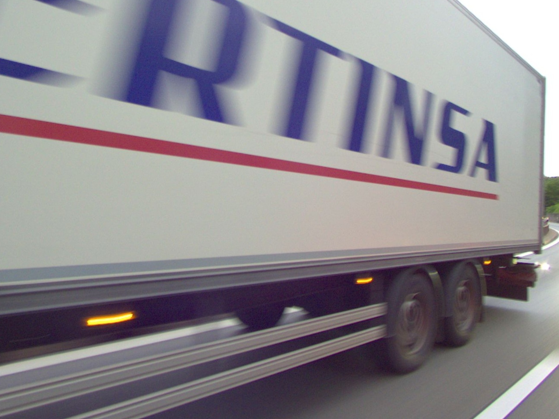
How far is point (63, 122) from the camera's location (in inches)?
70.9

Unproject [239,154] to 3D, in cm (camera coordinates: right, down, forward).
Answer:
(-25, -32, 262)

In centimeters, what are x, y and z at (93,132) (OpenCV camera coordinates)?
(-86, -35, 190)

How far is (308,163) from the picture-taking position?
3.11m

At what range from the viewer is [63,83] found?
5.86 ft

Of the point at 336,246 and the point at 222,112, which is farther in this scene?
the point at 336,246

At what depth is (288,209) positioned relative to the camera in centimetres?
296

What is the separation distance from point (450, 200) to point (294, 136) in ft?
8.56

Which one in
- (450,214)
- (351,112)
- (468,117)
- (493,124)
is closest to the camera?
(351,112)

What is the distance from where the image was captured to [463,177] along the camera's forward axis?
5151mm

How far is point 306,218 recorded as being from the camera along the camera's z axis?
3.09 metres

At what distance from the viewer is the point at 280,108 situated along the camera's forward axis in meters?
2.88

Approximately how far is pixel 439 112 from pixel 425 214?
106cm

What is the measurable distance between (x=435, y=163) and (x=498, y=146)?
6.14 ft

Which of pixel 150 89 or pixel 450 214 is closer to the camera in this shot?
pixel 150 89

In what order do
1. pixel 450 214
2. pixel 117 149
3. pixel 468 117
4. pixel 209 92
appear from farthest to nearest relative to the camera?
pixel 468 117
pixel 450 214
pixel 209 92
pixel 117 149

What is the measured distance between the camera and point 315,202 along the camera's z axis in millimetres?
3156

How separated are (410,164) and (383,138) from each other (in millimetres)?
505

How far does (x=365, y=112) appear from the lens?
3622 millimetres

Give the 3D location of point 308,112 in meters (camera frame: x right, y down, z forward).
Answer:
(0.20, -0.66, 3.09)

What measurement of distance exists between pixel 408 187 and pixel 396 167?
275 millimetres

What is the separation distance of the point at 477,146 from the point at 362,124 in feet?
8.25

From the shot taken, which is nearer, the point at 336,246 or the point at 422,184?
the point at 336,246
